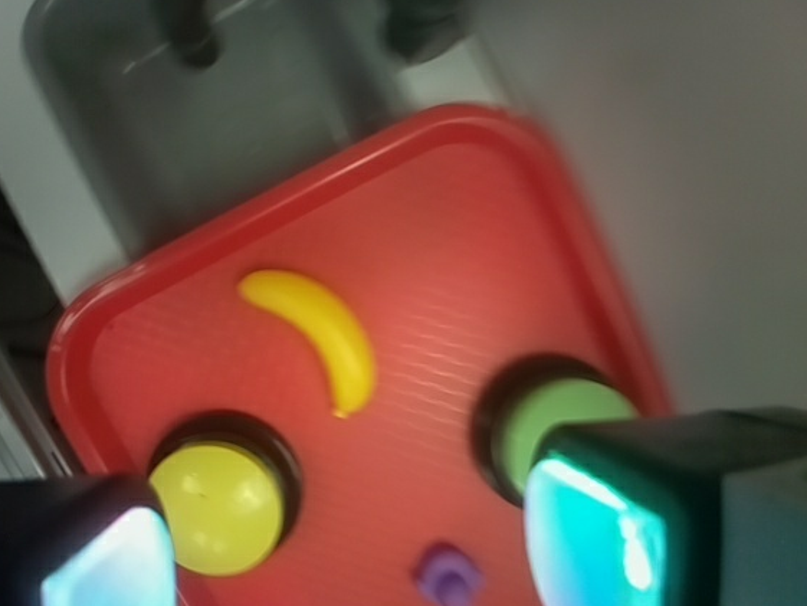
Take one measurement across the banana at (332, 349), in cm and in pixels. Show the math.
True span ≈ 8.6 cm
Edges: (269, 269), (370, 398)
Span in pixels = √((370 - 269)² + (398 - 269)²) = 164 px
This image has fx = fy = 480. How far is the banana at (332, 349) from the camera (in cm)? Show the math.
Depth = focal length × true span / span in pixels = 480 × 8.6 / 164 = 25.2 cm
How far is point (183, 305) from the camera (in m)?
0.26
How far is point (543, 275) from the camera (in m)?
0.26
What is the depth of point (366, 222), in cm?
25.9
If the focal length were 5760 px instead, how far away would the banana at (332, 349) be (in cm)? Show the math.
Depth = focal length × true span / span in pixels = 5760 × 8.6 / 164 = 302.0 cm
